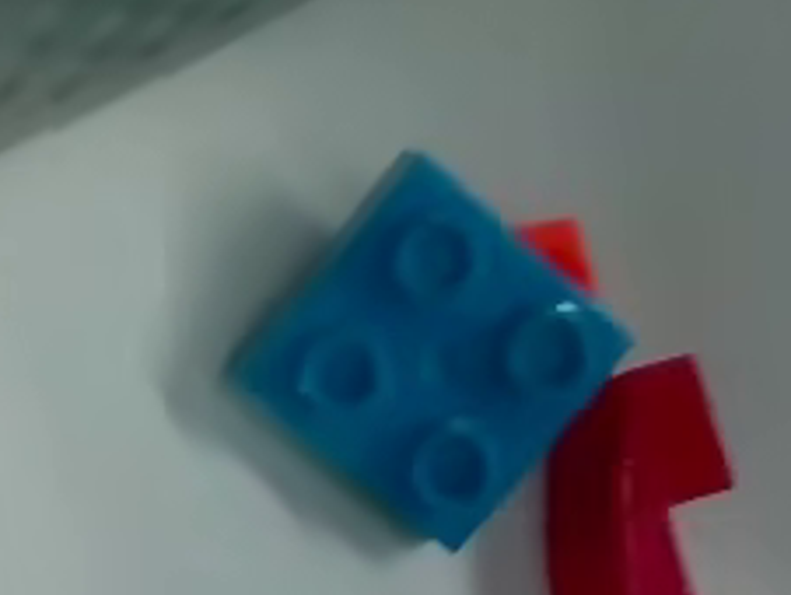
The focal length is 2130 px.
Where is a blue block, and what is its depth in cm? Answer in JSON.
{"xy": [432, 355], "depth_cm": 22.1}
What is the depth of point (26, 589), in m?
0.21
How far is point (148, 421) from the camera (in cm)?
22.4
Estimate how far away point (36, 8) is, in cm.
15.0
